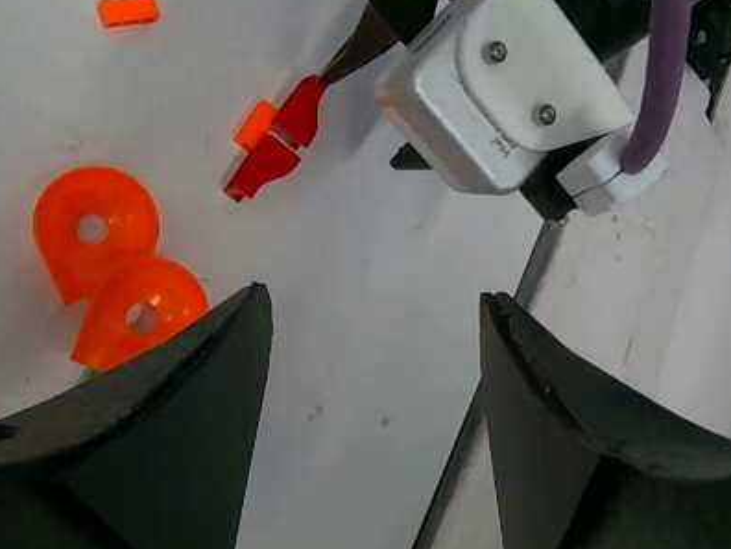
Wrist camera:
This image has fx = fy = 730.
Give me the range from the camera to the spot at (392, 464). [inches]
14.7 inches.

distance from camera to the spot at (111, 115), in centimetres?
31.2 centimetres or so.

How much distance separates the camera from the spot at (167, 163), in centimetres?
I'd say 32.3 centimetres.

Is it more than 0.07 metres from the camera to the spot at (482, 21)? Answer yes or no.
yes

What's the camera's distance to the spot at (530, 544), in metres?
Depth: 0.091 metres.

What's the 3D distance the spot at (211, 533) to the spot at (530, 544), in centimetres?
It's about 4.7 centimetres.

